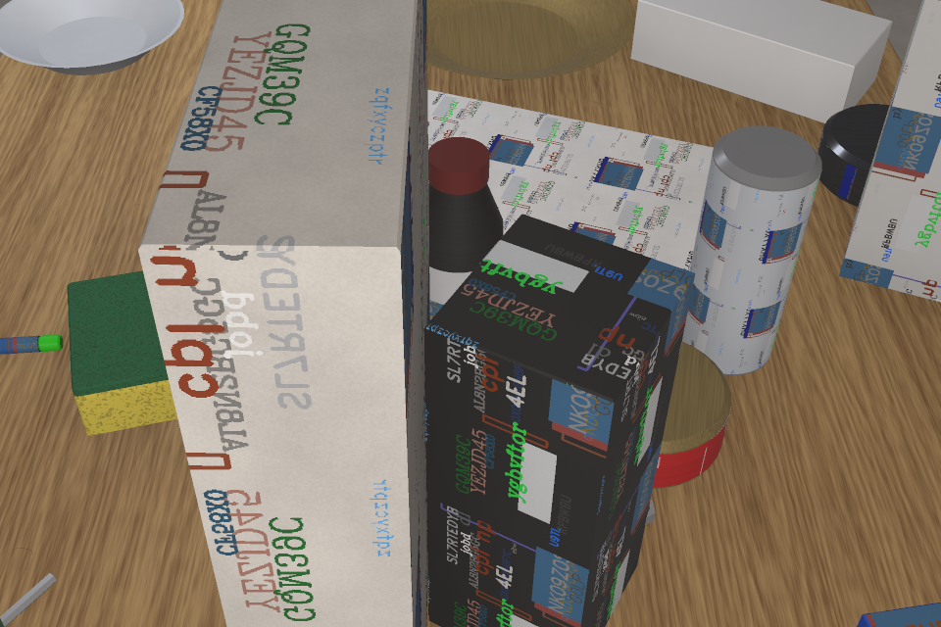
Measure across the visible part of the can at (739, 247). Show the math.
Real span ≈ 5.2 cm
Opposite edges: (696, 236), (795, 263)
Span in pixels = sqrt((795 - 696)^2 + (263 - 236)^2) = 103 px
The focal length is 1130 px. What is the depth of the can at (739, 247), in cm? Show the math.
Depth = focal length * real span / span in pixels = 1130 * 5.2 / 103 = 57.0 cm
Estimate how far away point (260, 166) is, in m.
0.25
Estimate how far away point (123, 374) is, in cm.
56.9
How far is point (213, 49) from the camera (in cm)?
28.6
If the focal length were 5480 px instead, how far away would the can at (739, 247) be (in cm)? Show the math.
Depth = focal length * real span / span in pixels = 5480 * 5.2 / 103 = 276.7 cm
